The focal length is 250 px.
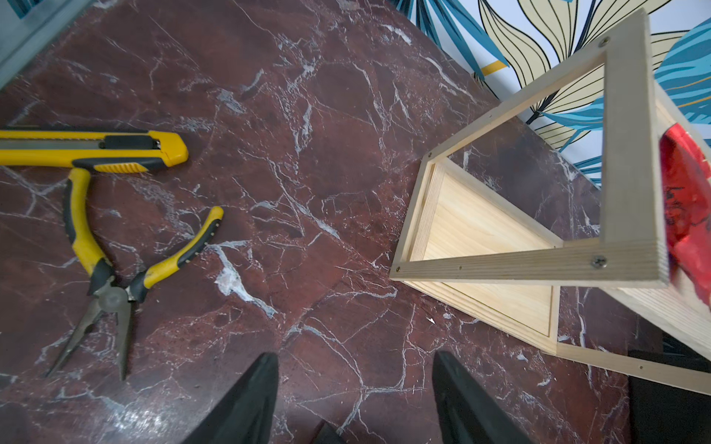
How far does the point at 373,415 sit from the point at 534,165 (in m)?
0.499

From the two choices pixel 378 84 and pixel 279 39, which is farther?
pixel 378 84

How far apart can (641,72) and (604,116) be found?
0.028 m

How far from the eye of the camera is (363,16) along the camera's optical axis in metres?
0.376

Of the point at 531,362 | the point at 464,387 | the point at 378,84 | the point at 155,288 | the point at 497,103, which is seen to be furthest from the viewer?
the point at 497,103

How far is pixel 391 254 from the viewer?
0.324 m

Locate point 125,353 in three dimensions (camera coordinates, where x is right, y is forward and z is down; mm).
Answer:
(-185, 200, 100)

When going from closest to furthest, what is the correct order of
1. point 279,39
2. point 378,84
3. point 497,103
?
point 279,39 < point 378,84 < point 497,103

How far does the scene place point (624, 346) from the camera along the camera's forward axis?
1.659 feet

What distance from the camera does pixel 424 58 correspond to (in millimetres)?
413

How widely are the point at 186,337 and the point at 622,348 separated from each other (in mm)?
759

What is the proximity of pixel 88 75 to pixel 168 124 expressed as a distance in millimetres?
72

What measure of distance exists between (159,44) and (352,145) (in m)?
0.226

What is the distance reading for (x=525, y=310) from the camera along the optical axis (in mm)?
376

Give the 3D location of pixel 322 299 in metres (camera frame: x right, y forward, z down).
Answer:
(-0.036, 0.279, 0.082)

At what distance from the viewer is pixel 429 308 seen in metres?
0.333

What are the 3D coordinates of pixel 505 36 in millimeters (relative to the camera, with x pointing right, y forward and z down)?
(250, 413, -288)

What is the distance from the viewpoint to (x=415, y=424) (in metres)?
0.296

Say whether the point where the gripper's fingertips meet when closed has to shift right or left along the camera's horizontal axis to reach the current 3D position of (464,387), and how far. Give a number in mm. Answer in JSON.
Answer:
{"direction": "right", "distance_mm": 32}

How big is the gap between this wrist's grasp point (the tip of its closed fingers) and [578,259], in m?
0.135

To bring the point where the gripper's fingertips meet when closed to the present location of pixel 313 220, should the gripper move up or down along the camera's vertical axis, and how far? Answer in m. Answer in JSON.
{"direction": "up", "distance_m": 0.051}

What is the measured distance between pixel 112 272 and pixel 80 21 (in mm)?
226

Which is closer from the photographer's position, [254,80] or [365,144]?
[254,80]

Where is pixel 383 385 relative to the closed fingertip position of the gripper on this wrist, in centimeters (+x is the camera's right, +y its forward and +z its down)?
(3.4, 19.4, 12.9)

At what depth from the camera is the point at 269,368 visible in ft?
0.278

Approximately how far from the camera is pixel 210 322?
233 millimetres

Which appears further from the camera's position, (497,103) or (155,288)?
(497,103)
